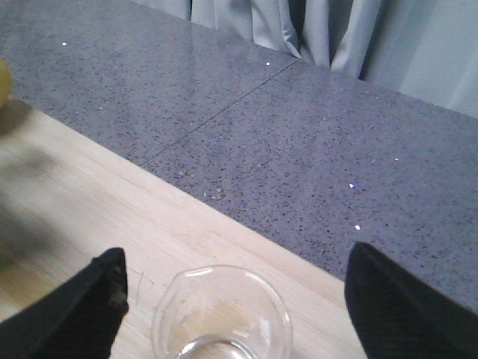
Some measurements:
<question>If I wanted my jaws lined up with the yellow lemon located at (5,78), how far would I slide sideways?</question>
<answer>18.5 cm left</answer>
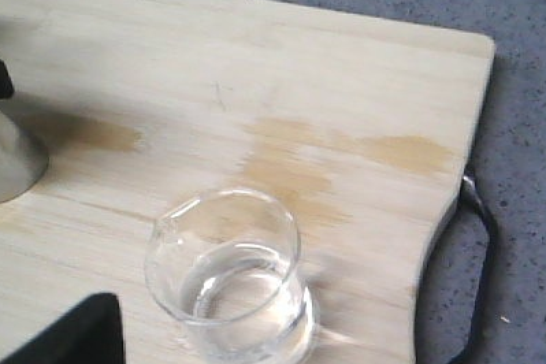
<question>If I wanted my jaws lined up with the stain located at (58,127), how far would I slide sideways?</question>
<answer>13.9 cm left</answer>
